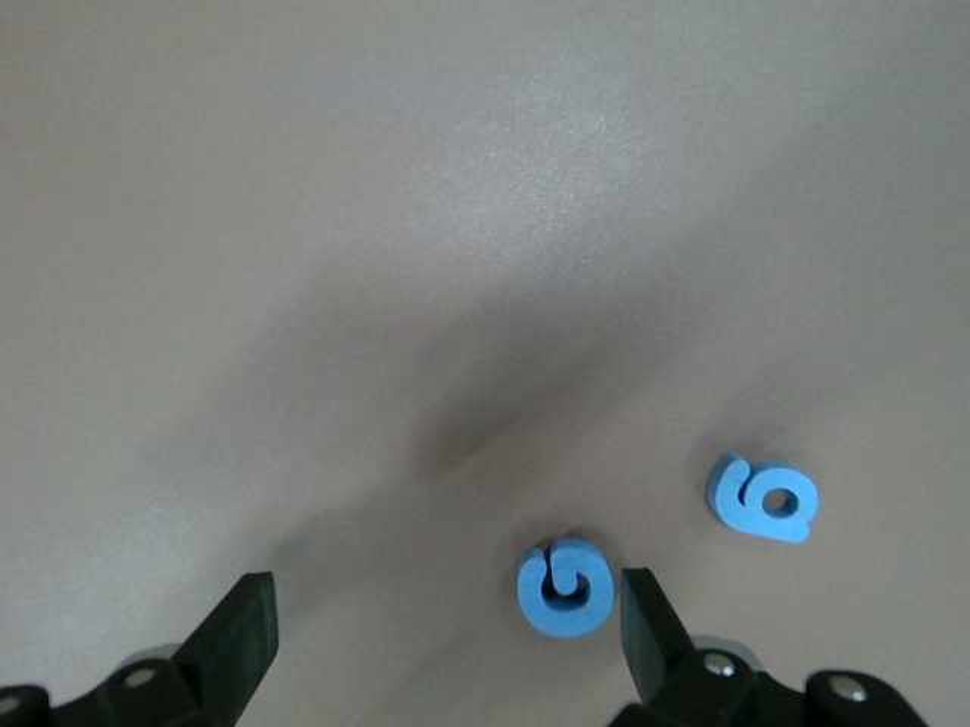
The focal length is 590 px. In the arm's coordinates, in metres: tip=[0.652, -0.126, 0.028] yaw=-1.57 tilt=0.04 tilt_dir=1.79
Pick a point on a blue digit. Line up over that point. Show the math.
Blue digit: pixel (570, 609)
Going straight down, the gripper lands at: (458, 532)
Offset right in the picture ≈ 0.037 m
Offset up in the picture ≈ -0.024 m
Picture right, in the arm's axes = (cos(yaw), sin(yaw)) = (cos(-1.57), sin(-1.57)) = (0.001, -1.000)
Picture up, in the arm's axes = (-sin(yaw), cos(yaw)) = (1.000, 0.001)
Move = offset right × picture right + offset up × picture up = 0.037 × (0.001, -1.000) + (-0.024) × (1.000, 0.001) = (-0.024, -0.037) m
Target = tip + move = (0.652, -0.126) + (-0.024, -0.037) = (0.628, -0.163) m
Distance to move = √((-0.024)² + (-0.037)²) = 0.044 m
Lined up before the move (within 0.02 m)? 0.044 ≥ 0.02, so no
